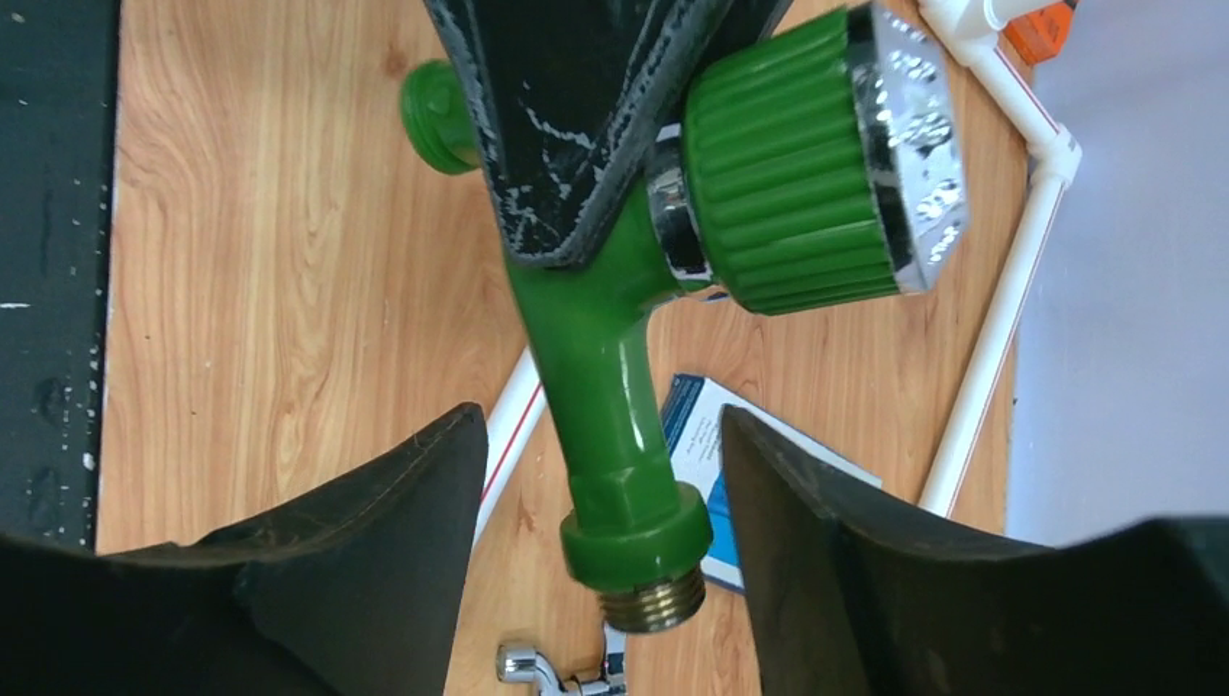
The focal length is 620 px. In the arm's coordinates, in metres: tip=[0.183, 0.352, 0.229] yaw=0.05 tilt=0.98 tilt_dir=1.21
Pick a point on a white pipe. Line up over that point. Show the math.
White pipe: pixel (522, 399)
Where the gripper would land: (401, 375)
Offset right in the picture ≈ 0.060 m
Offset up in the picture ≈ -0.015 m
Picture right, in the arm's axes = (cos(yaw), sin(yaw)) = (cos(0.05), sin(0.05)) = (0.999, 0.050)
Picture up, in the arm's axes = (-sin(yaw), cos(yaw)) = (-0.050, 0.999)
Move = offset right × picture right + offset up × picture up = 0.060 × (0.999, 0.050) + (-0.015) × (-0.050, 0.999) = (0.061, -0.012) m
New position = tip + move = (0.183, 0.352) + (0.061, -0.012) = (0.244, 0.340) m
Length of the move = √(0.061² + (-0.012)²) = 0.062 m
Lined up to begin with (within 0.02 m)? 0.062 ≥ 0.02, so no
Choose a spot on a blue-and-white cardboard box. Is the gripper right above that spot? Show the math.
Blue-and-white cardboard box: pixel (697, 398)
Where the gripper would land: (401, 375)
Offset right in the picture ≈ 0.171 m
Offset up in the picture ≈ -0.020 m
Picture right, in the arm's axes = (cos(yaw), sin(yaw)) = (cos(0.05), sin(0.05)) = (0.999, 0.050)
Picture up, in the arm's axes = (-sin(yaw), cos(yaw)) = (-0.050, 0.999)
Move = offset right × picture right + offset up × picture up = 0.171 × (0.999, 0.050) + (-0.020) × (-0.050, 0.999) = (0.172, -0.011) m
New position = tip + move = (0.183, 0.352) + (0.172, -0.011) = (0.355, 0.341) m
Length of the move = √(0.172² + (-0.011)²) = 0.172 m
Lined up (within 0.02 m)? 0.172 ≥ 0.02, so no
